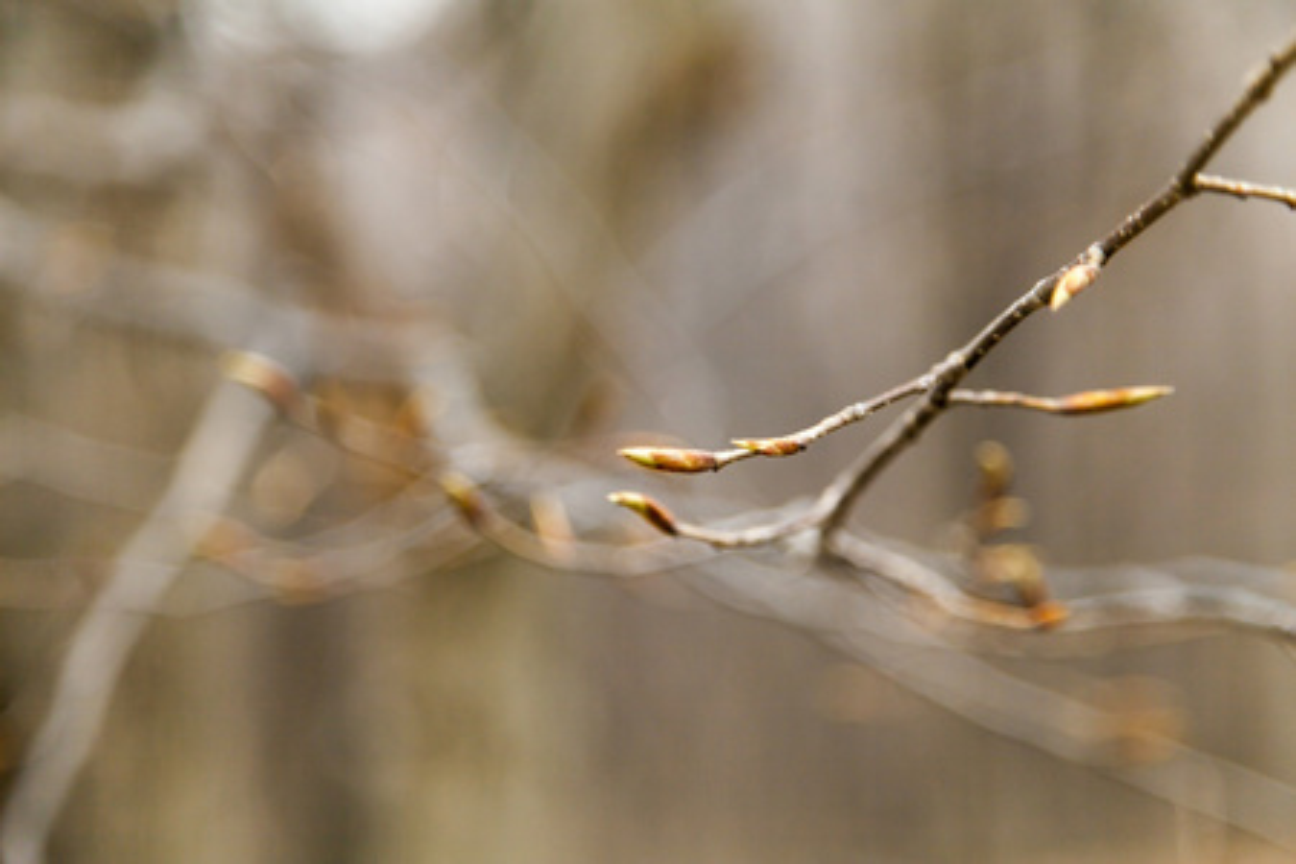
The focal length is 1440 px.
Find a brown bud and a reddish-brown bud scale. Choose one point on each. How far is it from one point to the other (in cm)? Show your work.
Brown bud: pixel (1110, 398), depth ≈ 22.6 cm
Reddish-brown bud scale: pixel (672, 459), depth ≈ 21.4 cm
Offset in the image plane ≈ 7.0 cm
Depth offset = 22.6 − 21.4 = 1.2 cm
Total distance = √(offset in the image plane² + depth offset²) = √(7.0² + 1.2²) = 7.1 cm
